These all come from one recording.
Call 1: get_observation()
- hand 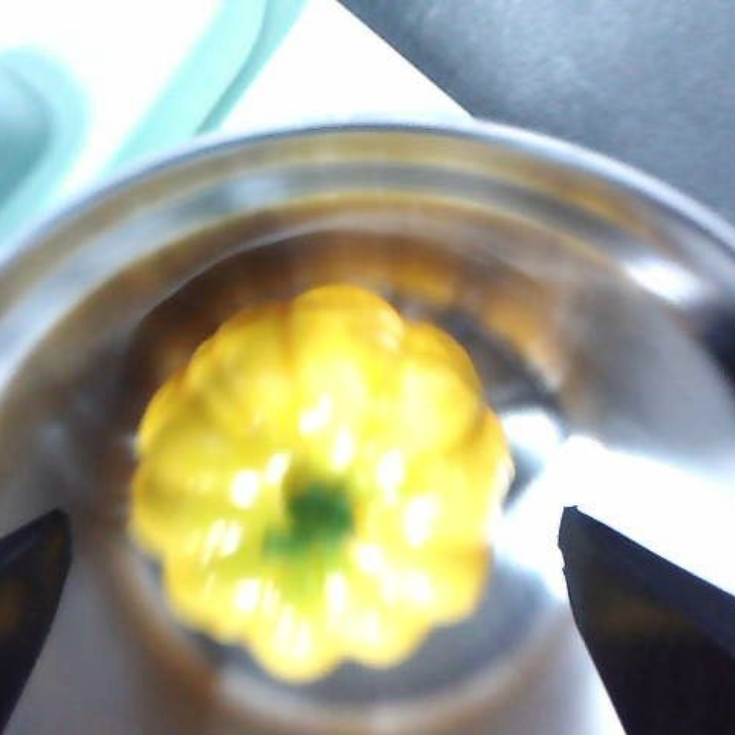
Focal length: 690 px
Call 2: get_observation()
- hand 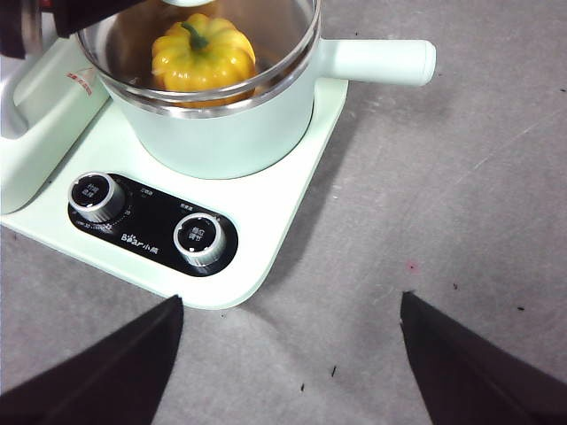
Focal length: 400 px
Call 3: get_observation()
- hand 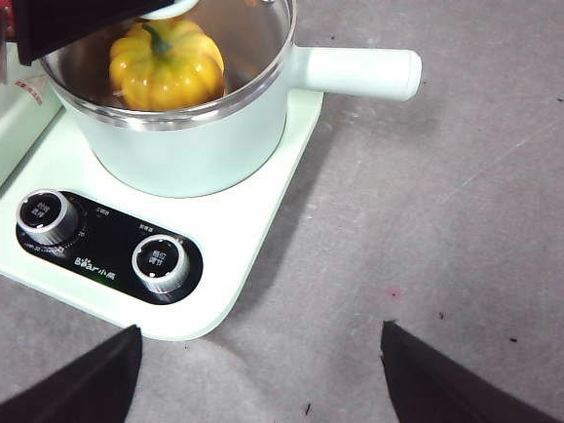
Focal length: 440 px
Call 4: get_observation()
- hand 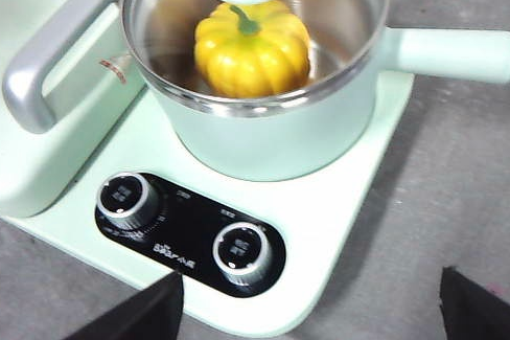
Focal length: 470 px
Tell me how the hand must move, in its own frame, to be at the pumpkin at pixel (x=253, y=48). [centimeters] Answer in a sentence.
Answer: The TCP reaches the pumpkin at pixel (x=253, y=48) after a tool-frame translation of 3.8 centimetres to the left, 3.5 centimetres up and 21.8 centimetres forward.
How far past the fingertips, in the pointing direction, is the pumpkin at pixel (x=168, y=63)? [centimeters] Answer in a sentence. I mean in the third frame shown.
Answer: Along where the gripper points, the separation between its tips and the pumpkin at pixel (x=168, y=63) is 21.9 centimetres.
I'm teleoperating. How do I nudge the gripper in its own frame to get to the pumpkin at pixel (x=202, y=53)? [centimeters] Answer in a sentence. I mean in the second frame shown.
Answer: Getting the fingertips onto the pumpkin at pixel (x=202, y=53) requires moving 6.7 centimetres to the left, 7.4 centimetres up and 22.1 centimetres forward.
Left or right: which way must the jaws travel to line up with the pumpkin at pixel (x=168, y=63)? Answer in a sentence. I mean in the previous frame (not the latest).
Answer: In the photo, the pumpkin at pixel (x=168, y=63) is found to the left of the gripper.
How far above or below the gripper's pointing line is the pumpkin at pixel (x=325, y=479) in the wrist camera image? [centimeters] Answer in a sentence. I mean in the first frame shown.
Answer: According to the wrist camera, the pumpkin at pixel (x=325, y=479) sits relative to the claw's center line at 0.6 centimetres up.
